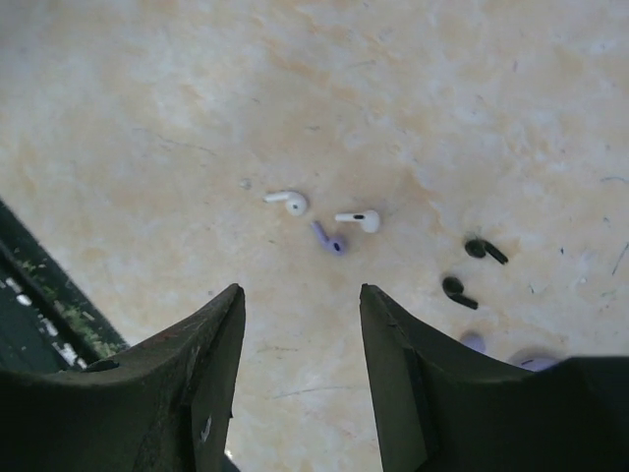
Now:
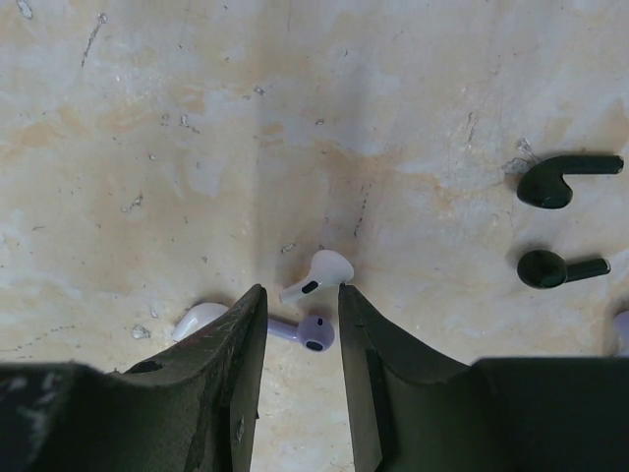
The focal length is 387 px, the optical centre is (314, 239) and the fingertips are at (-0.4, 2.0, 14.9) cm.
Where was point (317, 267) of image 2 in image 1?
[365, 213]
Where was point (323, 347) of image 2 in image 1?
[342, 251]
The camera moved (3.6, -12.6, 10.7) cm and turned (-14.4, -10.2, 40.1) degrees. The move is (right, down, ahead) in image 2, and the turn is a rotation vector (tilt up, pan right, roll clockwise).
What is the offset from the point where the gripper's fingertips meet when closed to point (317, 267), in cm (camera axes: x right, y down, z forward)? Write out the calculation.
In image 1: (365, 213)
Lens distortion: small
With the camera's turn undone = (365, 213) rotated by (14.4, 10.2, -40.1) degrees = (370, 62)
Shift in y = 62 - 267 = -205 px
Pixels from centre = 62 - 239 = -177 px
Depth = (focal length * move down - pixels from centre * move ahead) / shift = (387 * (-12.6) - (-177) * 10.7) / (-205) = (-4876.2 - (-1893.9)) / (-205) = -2982.3 / (-205) = 14.5 cm
Right of the camera = (x - centre x) * depth / focal length = (317 - 314) * 14.5 / 387 = 0.1 cm
Down from the camera = (y - centre y) * depth / focal length = (267 - 239) * 14.5 / 387 = 1.0 cm
Offset = (right, down, depth) - fingertips = (0.1, 1.0, 14.5) - (-0.4, 2.0, 14.9) = (0.5, -1.0, -0.4) cm
Between the fingers? maybe
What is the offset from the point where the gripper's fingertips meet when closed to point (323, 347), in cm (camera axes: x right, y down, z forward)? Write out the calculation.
In image 1: (342, 251)
Lens distortion: small
With the camera's turn undone = (342, 251) rotated by (14.4, 10.2, -40.1) degrees = (376, 112)
Shift in y = 112 - 347 = -235 px
Pixels from centre = 112 - 239 = -127 px
Depth = (focal length * move down - pixels from centre * move ahead) / shift = (387 * (-12.6) - (-127) * 10.7) / (-235) = (-4876.2 - (-1358.9)) / (-235) = -3517.3 / (-235) = 15.0 cm
Right of the camera = (x - centre x) * depth / focal length = (323 - 314) * 15.0 / 387 = 0.3 cm
Down from the camera = (y - centre y) * depth / focal length = (347 - 239) * 15.0 / 387 = 4.2 cm
Offset = (right, down, depth) - fingertips = (0.3, 4.2, 15.0) - (-0.4, 2.0, 14.9) = (0.7, 2.2, 0.1) cm
Between the fingers? maybe
